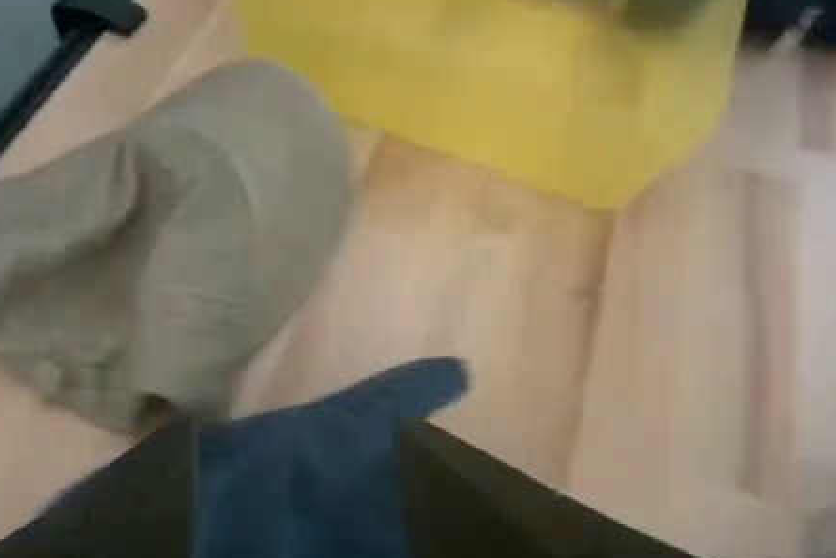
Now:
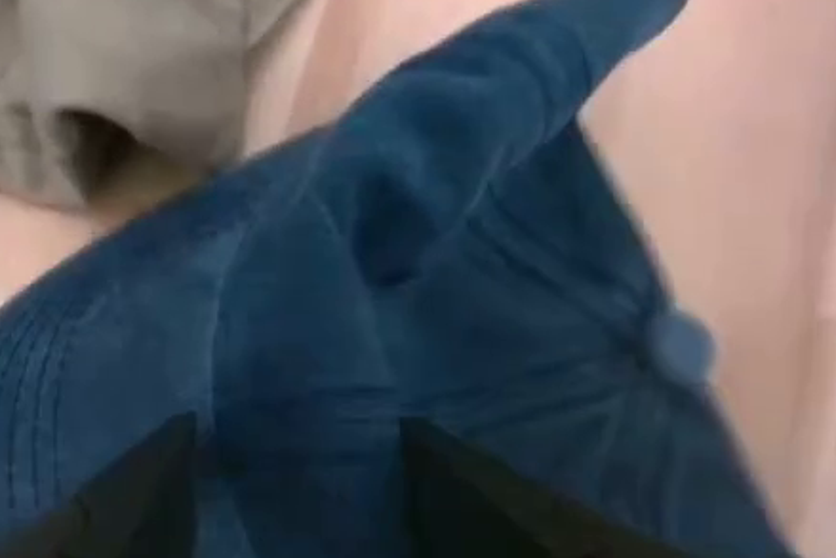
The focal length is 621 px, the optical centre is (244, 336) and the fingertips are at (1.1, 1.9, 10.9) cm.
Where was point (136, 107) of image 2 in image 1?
[183, 396]
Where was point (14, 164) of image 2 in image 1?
[89, 397]
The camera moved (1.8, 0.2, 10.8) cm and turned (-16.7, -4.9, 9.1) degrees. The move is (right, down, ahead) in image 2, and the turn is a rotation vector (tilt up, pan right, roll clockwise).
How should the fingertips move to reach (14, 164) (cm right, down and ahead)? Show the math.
Match in image 1: (89, 397)
Lens distortion: small
With the camera's turn undone = (89, 397) rotated by (16.7, 4.9, -9.1) degrees = (140, 235)
Parallax in x = 140 - 14 = 126 px
Pixels from centre = 140 - 244 = -104 px
Depth = (focal length · move right - pixels from centre · move ahead) / parallax = (621 · 1.8 - (-104) · 10.8) / 126 = (1117.8 - (-1123.2)) / 126 = 2241 / 126 = 17.8 cm
Right of the camera = (x - centre x) · depth / focal length = (14 - 244) · 17.8 / 621 = -6.6 cm
Down from the camera = (y - centre y) · depth / focal length = (164 - 336) · 17.8 / 621 = -4.9 cm
From the fingertips = (right, down, depth) - fingertips = (-6.6, -4.9, 17.8) - (1.1, 1.9, 10.9) = (-7.7, -6.8, 6.9) cm
Between the fingers? no
